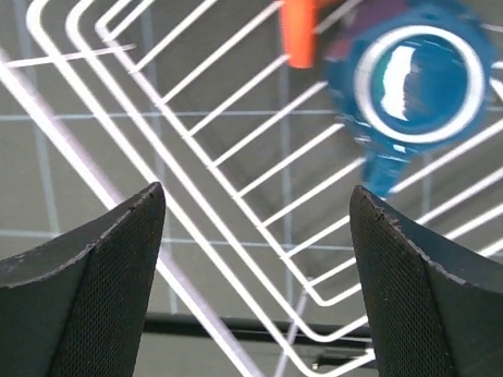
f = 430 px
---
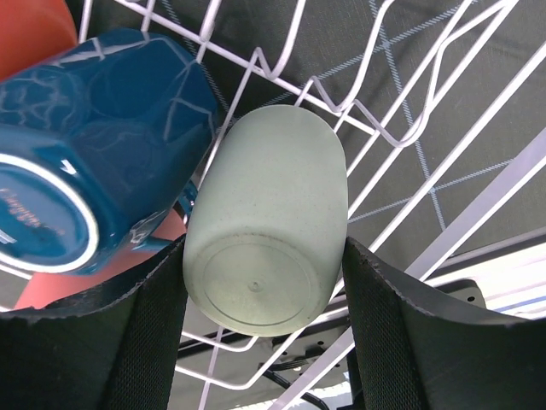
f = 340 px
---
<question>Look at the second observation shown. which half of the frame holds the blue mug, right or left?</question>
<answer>left</answer>
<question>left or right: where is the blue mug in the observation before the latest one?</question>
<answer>right</answer>
